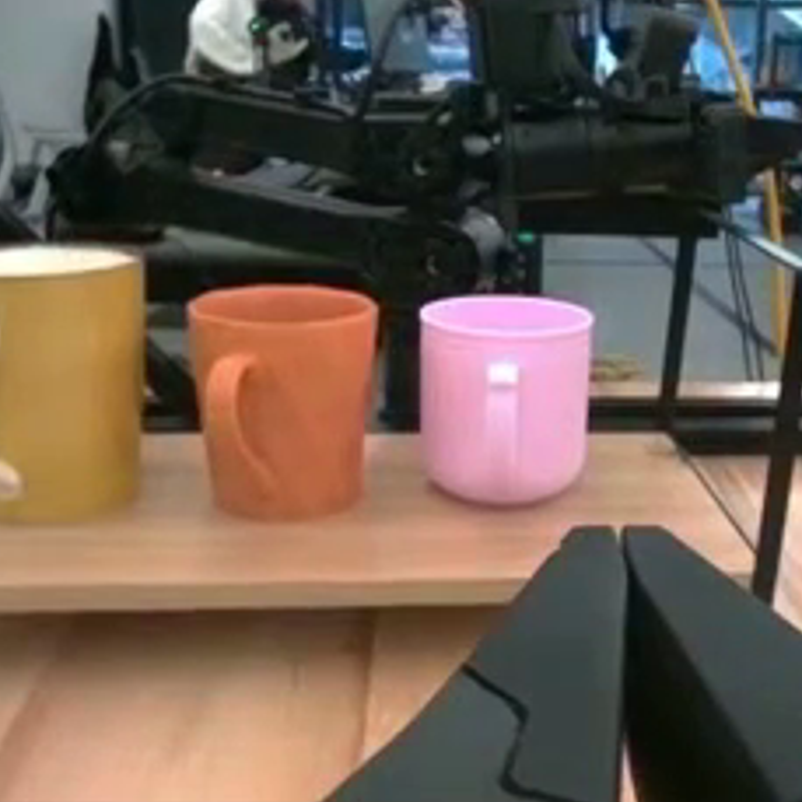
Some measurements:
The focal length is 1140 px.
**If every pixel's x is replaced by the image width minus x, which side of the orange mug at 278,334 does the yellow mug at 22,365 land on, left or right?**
Right.

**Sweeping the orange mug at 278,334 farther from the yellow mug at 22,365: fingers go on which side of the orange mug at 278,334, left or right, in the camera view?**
Left.

